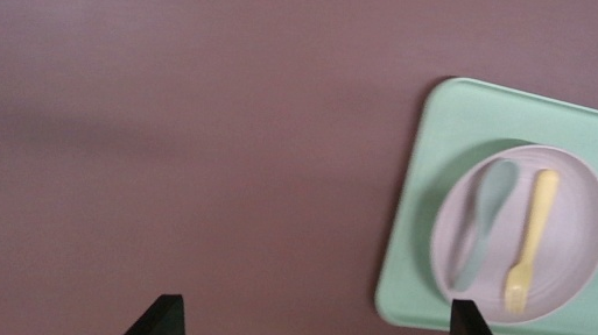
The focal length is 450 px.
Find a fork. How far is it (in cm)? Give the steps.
Pixel: (546, 183)
Endpoints: (510, 312), (549, 168)
Size in the image = sqrt((549 - 510)^2 + (312 - 168)^2) = 149 px
Actual size: about 16.3 cm
Depth = focal length * actual size / size in the image = 450 * 16.3 / 149 = 49.2 cm
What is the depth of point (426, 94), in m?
0.44
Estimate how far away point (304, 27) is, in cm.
40.7
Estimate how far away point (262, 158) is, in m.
0.43
